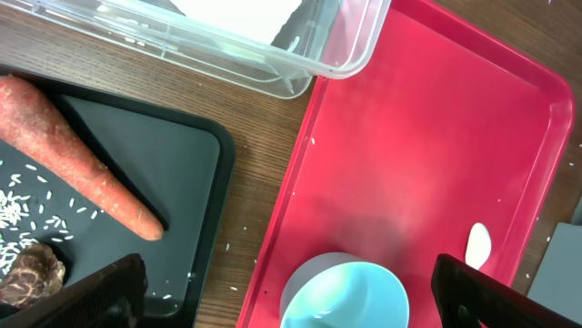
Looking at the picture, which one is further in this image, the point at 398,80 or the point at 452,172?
the point at 452,172

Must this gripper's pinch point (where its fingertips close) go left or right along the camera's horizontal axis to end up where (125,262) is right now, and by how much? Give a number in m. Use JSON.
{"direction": "left", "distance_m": 0.047}

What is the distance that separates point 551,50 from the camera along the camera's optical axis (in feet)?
1.072

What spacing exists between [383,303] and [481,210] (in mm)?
158

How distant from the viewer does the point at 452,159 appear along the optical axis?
1.020 feet

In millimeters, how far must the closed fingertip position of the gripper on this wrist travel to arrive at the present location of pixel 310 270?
181

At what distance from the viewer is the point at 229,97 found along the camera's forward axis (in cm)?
24.8

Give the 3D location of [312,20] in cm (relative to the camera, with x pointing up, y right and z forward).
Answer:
(12.3, 1.8, 25.0)

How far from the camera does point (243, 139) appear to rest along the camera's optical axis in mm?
256

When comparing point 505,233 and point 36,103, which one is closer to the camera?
point 36,103

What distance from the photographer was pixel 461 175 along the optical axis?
317mm

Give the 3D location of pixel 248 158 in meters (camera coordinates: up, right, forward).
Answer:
(0.006, -0.038, 0.259)

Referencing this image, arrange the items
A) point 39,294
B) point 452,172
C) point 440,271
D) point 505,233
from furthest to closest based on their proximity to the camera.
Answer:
point 505,233
point 452,172
point 39,294
point 440,271

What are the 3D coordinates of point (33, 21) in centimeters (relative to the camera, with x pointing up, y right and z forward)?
(10.1, -18.3, 20.7)

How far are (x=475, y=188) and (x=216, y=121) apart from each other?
0.283 m

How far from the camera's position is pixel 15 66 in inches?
8.18

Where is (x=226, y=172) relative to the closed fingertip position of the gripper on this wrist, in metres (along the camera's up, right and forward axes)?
(0.027, -0.053, 0.153)

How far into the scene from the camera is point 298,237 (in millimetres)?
280

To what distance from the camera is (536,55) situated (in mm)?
323

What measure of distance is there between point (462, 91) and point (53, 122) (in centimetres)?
35.9

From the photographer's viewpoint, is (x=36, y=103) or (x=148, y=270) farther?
(x=148, y=270)

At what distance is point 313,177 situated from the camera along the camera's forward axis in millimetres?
275

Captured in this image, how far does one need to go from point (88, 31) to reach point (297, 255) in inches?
9.85

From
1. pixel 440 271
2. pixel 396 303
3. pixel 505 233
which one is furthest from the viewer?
pixel 505 233

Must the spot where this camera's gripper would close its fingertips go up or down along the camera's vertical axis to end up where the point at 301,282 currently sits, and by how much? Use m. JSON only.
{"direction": "down", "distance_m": 0.069}

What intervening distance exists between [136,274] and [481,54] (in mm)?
354

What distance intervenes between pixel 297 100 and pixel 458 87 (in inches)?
6.76
